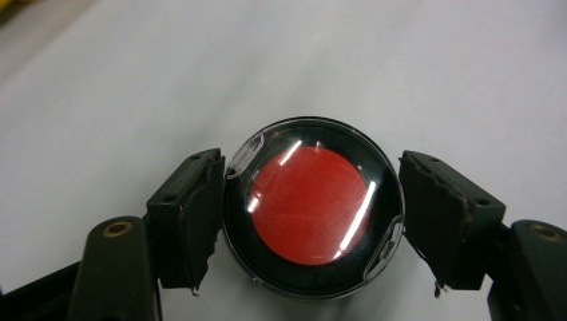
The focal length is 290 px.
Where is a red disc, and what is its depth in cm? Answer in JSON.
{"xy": [308, 203], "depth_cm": 8.5}
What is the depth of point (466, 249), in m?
0.07
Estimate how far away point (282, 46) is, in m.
0.14
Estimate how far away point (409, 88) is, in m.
0.14
